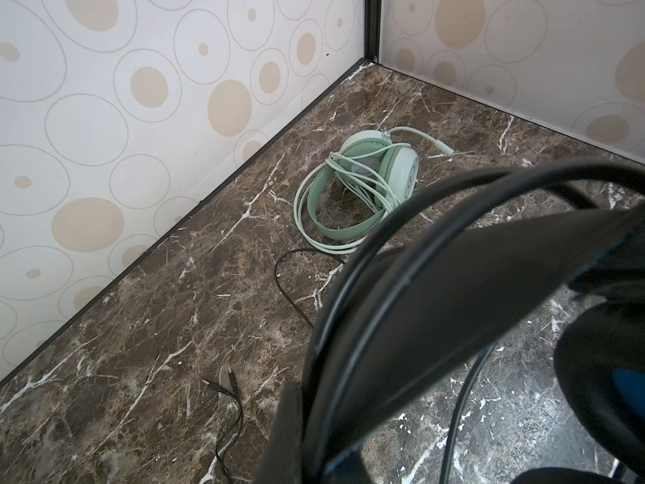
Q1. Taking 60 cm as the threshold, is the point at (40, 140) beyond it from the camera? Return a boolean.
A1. False

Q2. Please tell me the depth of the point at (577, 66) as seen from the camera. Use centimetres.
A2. Approximately 50.6 cm.

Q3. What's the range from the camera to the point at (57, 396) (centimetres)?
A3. Approximately 43.4 cm.

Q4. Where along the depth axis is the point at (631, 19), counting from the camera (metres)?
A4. Approximately 0.430 m.

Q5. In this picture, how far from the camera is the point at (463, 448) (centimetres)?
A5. Approximately 34.2 cm.

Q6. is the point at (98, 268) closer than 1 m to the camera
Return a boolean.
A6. True

